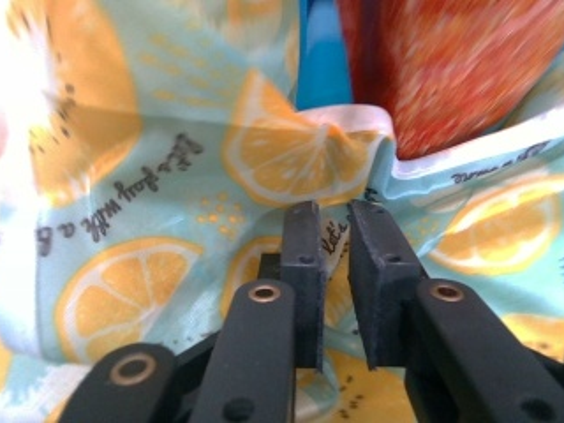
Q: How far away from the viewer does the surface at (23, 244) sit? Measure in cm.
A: 9.4 cm from the camera.
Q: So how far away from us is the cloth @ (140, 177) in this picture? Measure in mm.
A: Roughly 93 mm.
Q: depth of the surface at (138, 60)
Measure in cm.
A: 8.3 cm or so.
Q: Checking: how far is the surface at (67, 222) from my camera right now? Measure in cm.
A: That's 9.3 cm.
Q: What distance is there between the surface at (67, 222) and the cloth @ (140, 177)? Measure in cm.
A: The distance is about 2.1 cm.
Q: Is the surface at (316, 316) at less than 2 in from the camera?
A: No
